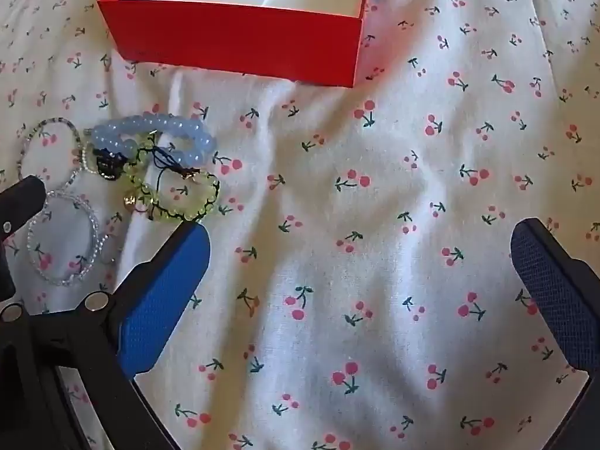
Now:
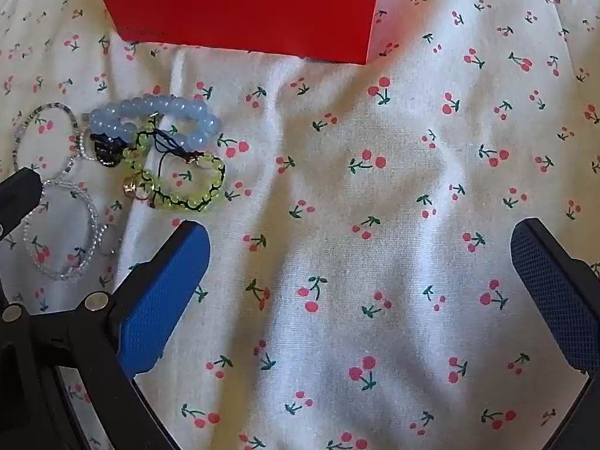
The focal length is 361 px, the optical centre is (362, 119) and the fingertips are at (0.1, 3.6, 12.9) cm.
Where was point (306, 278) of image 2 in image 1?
[293, 288]
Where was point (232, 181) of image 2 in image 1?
[226, 196]
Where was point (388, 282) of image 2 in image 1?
[370, 293]
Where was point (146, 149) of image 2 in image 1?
[145, 164]
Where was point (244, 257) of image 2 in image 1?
[236, 268]
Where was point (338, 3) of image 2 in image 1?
[326, 31]
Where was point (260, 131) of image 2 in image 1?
[252, 150]
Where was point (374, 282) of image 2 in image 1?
[356, 293]
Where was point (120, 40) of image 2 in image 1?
[121, 59]
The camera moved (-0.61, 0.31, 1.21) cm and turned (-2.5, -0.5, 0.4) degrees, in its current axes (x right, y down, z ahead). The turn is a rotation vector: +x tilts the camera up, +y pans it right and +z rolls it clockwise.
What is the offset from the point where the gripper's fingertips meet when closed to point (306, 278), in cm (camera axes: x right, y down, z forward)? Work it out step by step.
Same point in image 1: (293, 288)
Lens distortion: too large to triangulate
Depth ~ 15.0 cm
Right of the camera ~ -2.5 cm
Down from the camera ~ 7.2 cm
From the fingertips = (right, down, depth) - fingertips = (-2.5, 7.2, 15.0) - (0.1, 3.6, 12.9) = (-2.6, 3.6, 2.1) cm
Between the fingers? no
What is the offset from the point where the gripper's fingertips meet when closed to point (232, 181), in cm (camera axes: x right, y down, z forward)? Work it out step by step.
Same point in image 1: (226, 196)
Lens distortion: small
With the camera's turn undone = (226, 196) rotated by (2.5, 0.5, -0.4) degrees = (231, 180)
Disparity in x = 231 - 232 = -1 px, too small to triangulate
Depth ~ 18.0 cm
Right of the camera ~ -6.8 cm
Down from the camera ~ 3.3 cm
From the fingertips = (right, down, depth) - fingertips = (-6.8, 3.3, 18.0) - (0.1, 3.6, 12.9) = (-6.9, -0.3, 5.1) cm
Between the fingers? no
